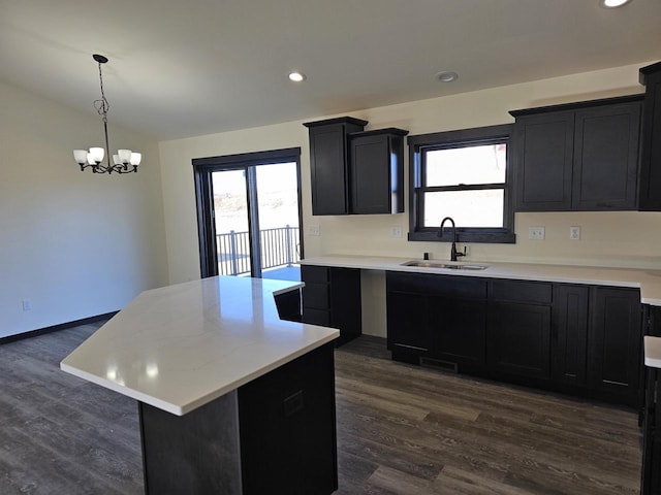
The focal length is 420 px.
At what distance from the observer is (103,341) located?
5.99 ft

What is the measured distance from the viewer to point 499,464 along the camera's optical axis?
2316 millimetres

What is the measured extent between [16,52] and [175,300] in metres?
3.13

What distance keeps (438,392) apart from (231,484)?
2.06 m

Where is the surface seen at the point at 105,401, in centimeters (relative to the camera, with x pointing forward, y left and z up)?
(325, 173, -119)

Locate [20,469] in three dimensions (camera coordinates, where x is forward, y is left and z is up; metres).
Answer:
(2.42, 1.78, -1.28)

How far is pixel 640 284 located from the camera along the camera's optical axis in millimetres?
2648

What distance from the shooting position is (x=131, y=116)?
521cm

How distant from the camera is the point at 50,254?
5.01 m

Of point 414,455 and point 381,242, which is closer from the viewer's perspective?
point 414,455

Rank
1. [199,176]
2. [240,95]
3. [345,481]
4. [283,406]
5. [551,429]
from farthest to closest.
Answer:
[199,176] > [240,95] > [551,429] > [345,481] > [283,406]

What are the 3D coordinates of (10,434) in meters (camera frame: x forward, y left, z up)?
(2.80, 2.12, -1.24)

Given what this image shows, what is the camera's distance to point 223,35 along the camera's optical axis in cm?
321

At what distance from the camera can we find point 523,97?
353 centimetres

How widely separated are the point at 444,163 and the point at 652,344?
2658mm

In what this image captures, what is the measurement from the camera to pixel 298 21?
2945mm

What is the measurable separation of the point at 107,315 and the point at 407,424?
4.55 metres

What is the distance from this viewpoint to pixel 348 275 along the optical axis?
4.38 meters

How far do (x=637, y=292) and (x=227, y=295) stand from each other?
8.66 feet

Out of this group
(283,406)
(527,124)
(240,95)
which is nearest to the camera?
(283,406)

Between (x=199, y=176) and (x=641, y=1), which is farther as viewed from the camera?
(x=199, y=176)

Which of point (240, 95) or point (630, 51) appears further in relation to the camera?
point (240, 95)

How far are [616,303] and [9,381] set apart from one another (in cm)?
482
